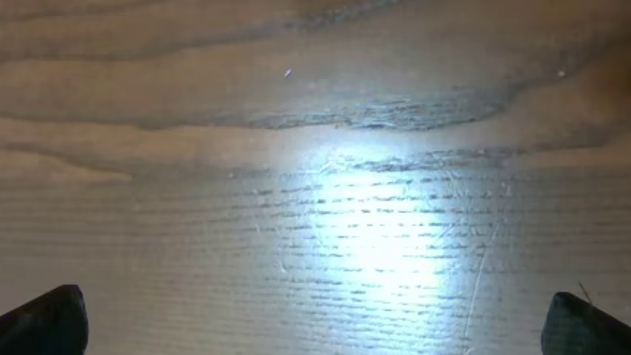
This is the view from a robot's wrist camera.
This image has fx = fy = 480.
From this vantage point, how far off is the point at column 351, row 275? Use a full sentence.

The point at column 351, row 275 lies at roughly 17.7 centimeters from the camera.

Report the depth value at the point at column 352, row 251. Use a full sentence.

The point at column 352, row 251 has a depth from the camera of 17.2 centimeters.

Estimate the camera's range to the point at column 433, row 291. Use a full sentence.

The point at column 433, row 291 is at a depth of 16.9 centimeters.

Between the point at column 628, row 129 and the point at column 484, row 178, what's the distance? Use a full sentence.

The vector from the point at column 628, row 129 to the point at column 484, row 178 has a length of 4.0 centimeters.

